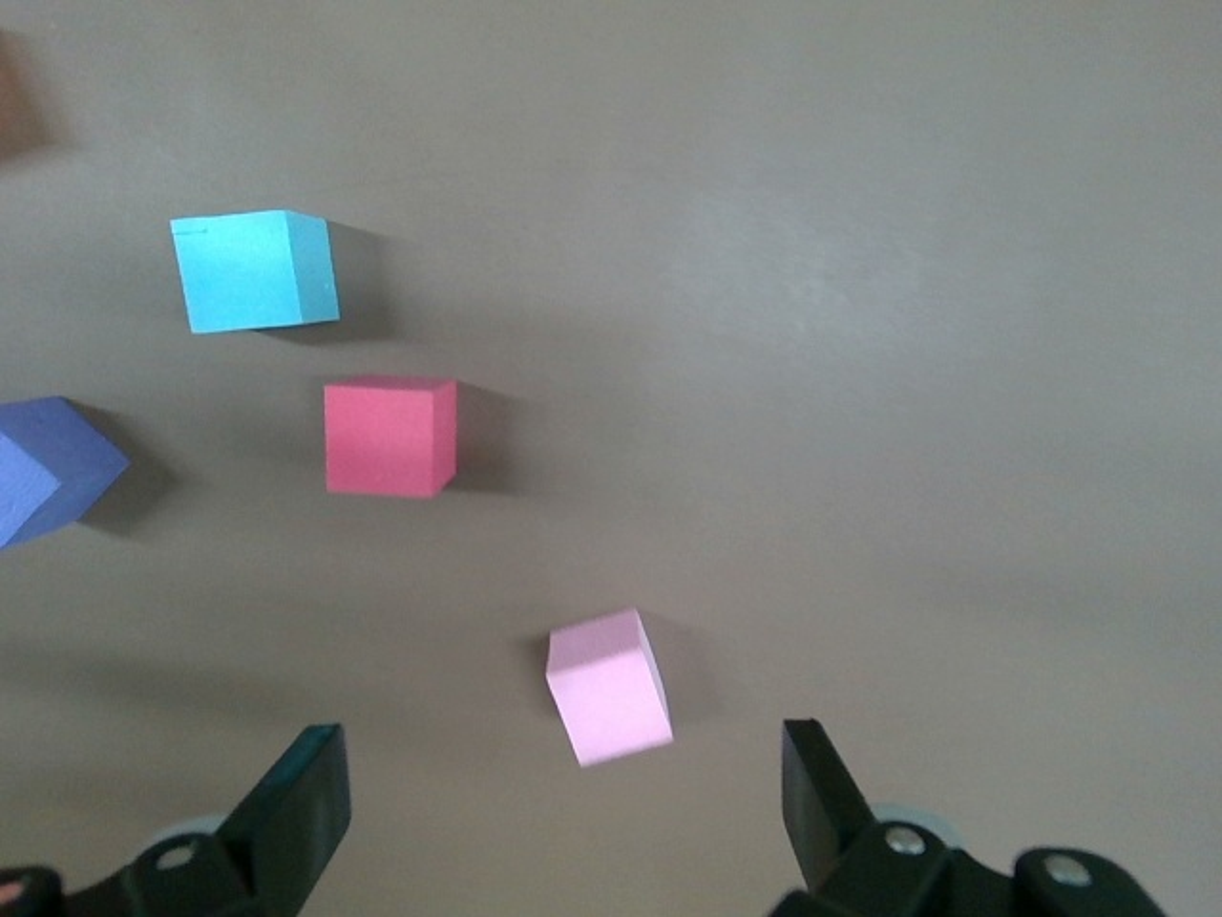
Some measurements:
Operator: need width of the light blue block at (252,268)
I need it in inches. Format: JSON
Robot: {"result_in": 3.0}
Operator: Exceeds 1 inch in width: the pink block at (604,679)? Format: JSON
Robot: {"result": true}
